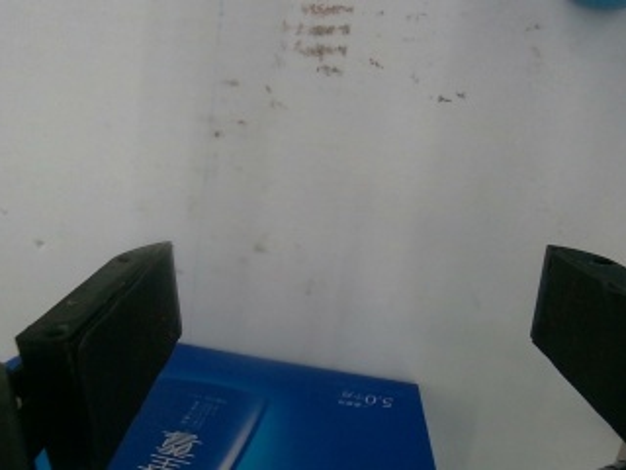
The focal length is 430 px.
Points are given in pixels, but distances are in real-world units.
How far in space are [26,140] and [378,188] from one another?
0.233 metres

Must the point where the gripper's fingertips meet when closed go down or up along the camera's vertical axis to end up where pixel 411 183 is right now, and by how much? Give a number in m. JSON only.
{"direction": "up", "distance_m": 0.039}

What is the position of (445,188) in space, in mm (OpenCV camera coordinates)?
(80, -28, 256)

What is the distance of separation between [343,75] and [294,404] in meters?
0.193

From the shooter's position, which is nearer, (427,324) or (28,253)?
(427,324)

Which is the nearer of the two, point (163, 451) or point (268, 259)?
point (163, 451)

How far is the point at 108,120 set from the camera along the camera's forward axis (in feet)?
0.888

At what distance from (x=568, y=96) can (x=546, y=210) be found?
0.214ft

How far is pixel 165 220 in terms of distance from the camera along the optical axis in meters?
0.279

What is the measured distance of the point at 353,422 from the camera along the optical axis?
0.234m

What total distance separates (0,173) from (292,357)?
234mm

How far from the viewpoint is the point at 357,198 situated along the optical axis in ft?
0.861

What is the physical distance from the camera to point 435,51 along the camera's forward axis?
0.792ft

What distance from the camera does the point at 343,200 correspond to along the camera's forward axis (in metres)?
0.264

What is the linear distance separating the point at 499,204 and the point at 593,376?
192 millimetres

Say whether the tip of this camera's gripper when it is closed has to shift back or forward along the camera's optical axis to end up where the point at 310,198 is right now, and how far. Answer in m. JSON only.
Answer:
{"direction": "forward", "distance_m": 0.152}

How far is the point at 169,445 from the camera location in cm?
19.8

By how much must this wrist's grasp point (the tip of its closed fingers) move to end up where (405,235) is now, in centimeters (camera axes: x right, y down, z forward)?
(4.8, -0.7, 15.0)

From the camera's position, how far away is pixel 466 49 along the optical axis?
23.9 centimetres

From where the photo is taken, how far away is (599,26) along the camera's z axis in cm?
23.0

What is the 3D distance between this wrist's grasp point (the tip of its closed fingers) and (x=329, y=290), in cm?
16.5

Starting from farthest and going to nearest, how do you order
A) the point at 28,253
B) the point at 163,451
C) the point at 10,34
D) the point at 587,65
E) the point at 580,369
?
the point at 28,253, the point at 10,34, the point at 587,65, the point at 163,451, the point at 580,369

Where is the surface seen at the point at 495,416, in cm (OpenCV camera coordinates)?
(12.2, 12.1, 28.1)

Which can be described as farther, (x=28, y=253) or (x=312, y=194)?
(x=28, y=253)

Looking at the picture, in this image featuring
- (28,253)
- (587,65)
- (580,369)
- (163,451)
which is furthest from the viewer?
(28,253)

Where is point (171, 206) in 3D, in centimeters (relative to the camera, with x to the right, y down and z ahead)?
(-9.2, -1.8, 27.7)

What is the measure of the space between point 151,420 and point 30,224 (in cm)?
17.1
